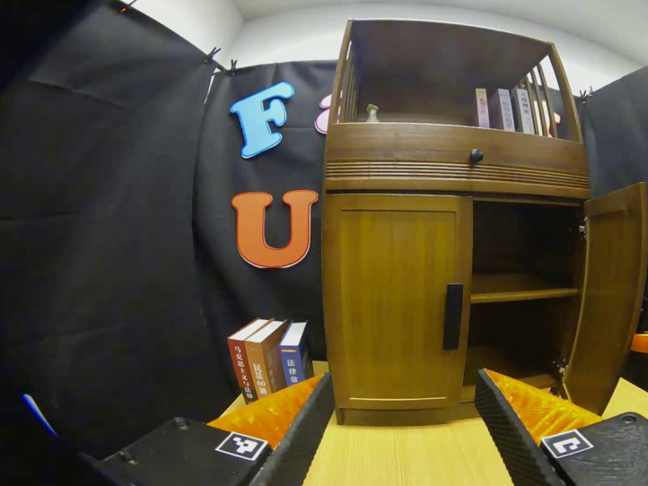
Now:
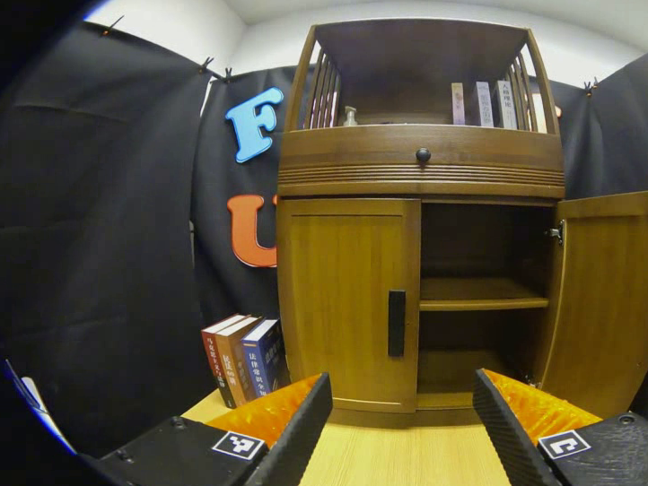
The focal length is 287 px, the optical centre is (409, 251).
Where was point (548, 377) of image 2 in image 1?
[574, 364]
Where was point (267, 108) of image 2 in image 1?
[276, 102]
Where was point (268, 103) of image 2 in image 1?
[278, 97]
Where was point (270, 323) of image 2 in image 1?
[300, 326]
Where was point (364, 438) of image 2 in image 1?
[410, 436]
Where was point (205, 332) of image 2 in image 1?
[232, 339]
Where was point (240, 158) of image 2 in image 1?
[245, 153]
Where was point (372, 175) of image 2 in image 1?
[425, 172]
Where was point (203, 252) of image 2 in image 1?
[204, 253]
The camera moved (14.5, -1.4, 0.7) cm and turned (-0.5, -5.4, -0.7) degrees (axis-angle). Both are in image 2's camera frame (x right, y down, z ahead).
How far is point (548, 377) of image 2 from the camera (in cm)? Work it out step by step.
In image 1: (574, 364)
Lens distortion: too large to triangulate
Estimated depth: about 49.5 cm
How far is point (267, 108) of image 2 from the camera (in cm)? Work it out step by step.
In image 1: (276, 102)
Lens distortion: too large to triangulate
Estimated depth: about 90.3 cm
